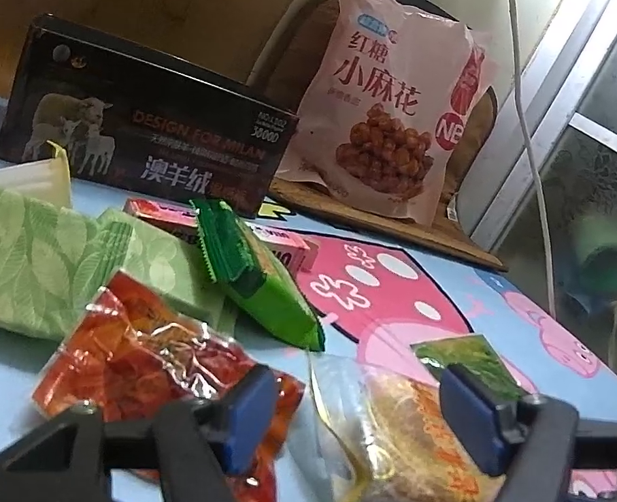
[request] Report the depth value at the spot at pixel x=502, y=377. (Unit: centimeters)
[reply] 30
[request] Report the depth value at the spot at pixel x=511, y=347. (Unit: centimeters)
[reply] 39
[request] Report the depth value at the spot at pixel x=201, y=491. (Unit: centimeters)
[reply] 7
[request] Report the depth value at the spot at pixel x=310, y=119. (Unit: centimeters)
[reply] 50
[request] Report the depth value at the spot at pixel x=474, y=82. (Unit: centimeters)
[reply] 54
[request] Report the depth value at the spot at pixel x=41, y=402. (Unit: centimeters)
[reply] 14
